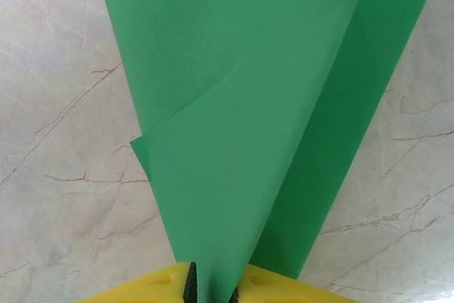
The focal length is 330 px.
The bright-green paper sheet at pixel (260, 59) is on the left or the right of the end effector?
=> Going by the photo, right.
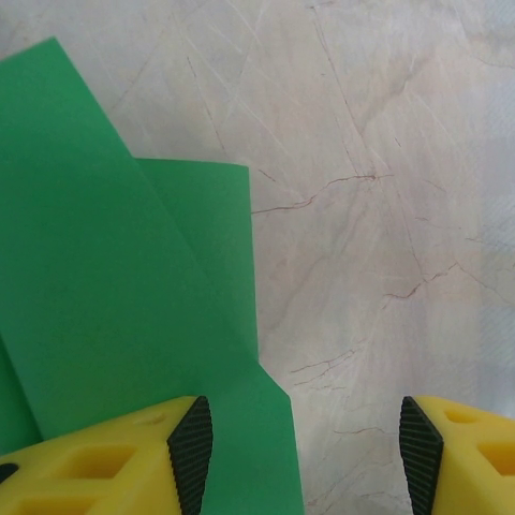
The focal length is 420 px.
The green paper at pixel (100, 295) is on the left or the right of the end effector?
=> Going by the photo, left.
